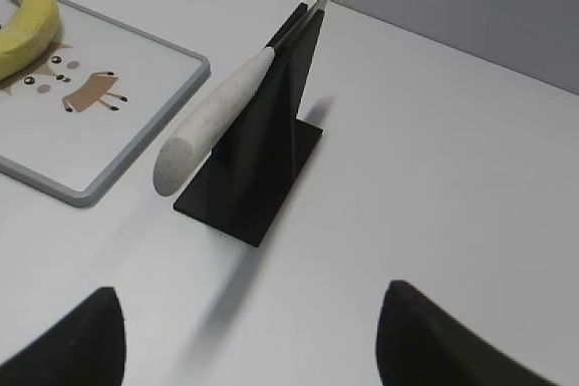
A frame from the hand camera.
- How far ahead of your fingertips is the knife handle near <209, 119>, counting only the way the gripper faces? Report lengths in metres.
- Approximately 0.160 m.
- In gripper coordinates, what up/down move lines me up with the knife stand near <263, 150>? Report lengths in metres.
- You'd move 0.038 m down.
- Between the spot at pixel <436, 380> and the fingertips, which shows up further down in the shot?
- In the shot, the spot at pixel <436, 380> appears further down.
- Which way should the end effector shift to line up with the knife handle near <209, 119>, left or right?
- For the knife handle near <209, 119>, it's left.
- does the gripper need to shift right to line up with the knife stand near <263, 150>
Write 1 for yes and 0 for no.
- 1
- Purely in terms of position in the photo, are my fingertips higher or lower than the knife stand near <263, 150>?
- The fingertips are lower in the photo.
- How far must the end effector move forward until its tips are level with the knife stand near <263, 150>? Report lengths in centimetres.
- 28.4 cm from the fingertips.
